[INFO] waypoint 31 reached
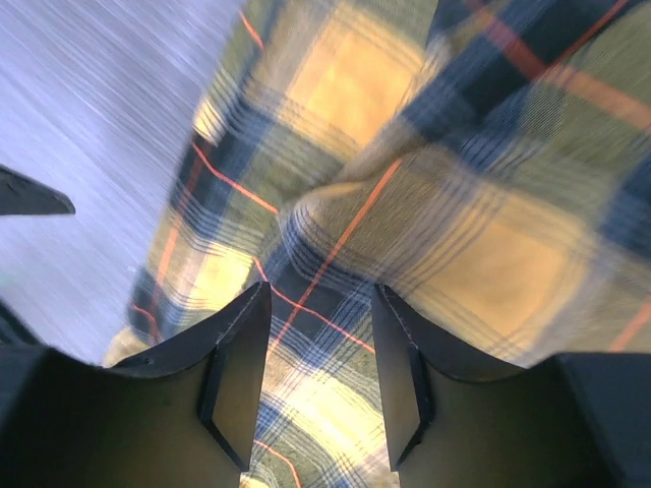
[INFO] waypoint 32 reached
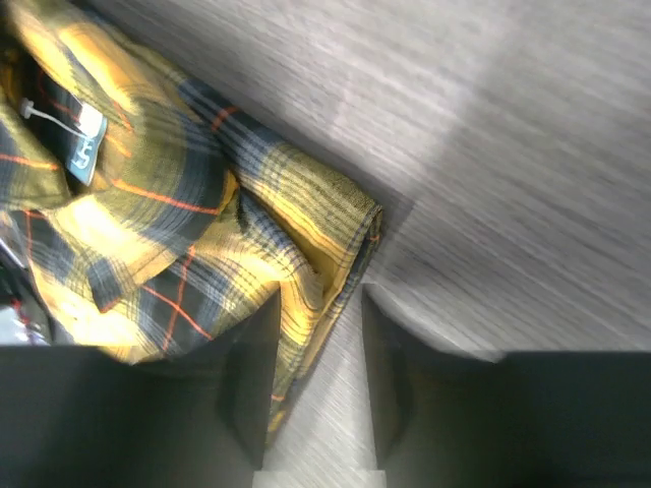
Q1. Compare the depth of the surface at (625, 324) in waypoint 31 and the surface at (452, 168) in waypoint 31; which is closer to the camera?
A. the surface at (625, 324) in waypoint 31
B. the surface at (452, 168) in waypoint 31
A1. B

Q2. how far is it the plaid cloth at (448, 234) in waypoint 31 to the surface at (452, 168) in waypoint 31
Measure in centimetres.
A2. 2.2 centimeters

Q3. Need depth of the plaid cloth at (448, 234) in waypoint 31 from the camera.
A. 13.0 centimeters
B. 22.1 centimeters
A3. A

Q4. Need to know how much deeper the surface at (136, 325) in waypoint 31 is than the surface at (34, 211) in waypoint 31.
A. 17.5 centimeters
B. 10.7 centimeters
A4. B

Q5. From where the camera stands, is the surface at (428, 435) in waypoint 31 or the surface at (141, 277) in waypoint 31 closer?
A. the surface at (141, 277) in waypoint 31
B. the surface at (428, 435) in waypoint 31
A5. B

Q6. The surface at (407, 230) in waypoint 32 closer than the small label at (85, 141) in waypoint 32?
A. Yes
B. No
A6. A

